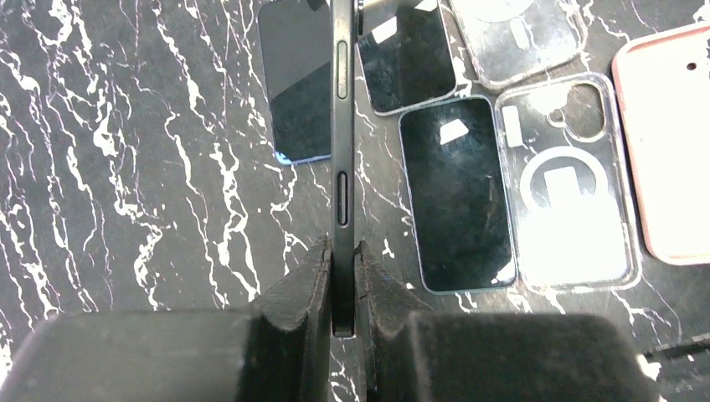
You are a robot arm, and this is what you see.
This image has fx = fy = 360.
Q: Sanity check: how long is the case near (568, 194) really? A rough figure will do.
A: ~15 cm
